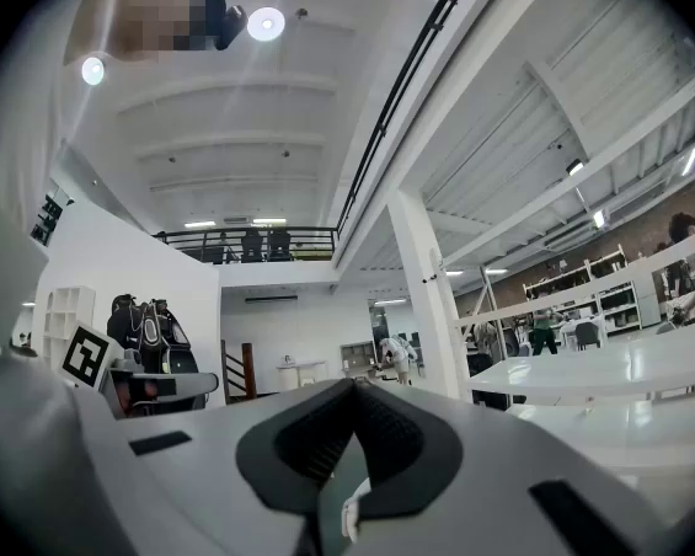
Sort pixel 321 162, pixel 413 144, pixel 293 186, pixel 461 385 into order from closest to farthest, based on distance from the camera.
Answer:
pixel 461 385 < pixel 413 144 < pixel 321 162 < pixel 293 186

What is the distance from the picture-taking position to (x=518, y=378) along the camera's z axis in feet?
2.50

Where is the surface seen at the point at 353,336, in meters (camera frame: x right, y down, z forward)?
(0.157, 1.533, 4.722)

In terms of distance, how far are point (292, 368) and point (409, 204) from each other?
13.303 ft

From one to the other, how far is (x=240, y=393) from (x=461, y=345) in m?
4.82

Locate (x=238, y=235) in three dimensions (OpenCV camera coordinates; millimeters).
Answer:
(-2733, -1080, 4265)

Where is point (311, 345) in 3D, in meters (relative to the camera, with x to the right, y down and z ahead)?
(-0.898, 1.666, 4.425)

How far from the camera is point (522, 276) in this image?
411.2 centimetres

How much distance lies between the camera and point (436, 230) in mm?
2807

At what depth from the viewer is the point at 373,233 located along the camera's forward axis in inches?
90.19

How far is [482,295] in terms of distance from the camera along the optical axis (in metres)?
1.32

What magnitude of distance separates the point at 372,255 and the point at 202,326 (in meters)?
2.57

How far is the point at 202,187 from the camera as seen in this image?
4.90 meters

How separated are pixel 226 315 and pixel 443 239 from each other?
5.12m

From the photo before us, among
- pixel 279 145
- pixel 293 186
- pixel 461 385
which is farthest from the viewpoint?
pixel 293 186

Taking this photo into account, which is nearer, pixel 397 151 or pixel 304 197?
pixel 397 151

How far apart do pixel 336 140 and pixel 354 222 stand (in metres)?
3.05

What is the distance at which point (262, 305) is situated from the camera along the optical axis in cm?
446.7

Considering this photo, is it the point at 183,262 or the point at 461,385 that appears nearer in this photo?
the point at 461,385

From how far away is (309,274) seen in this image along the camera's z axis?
371.8 cm

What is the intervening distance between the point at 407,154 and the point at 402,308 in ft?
18.08

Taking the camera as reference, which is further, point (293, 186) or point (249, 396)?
point (293, 186)

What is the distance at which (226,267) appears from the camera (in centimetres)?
340.0
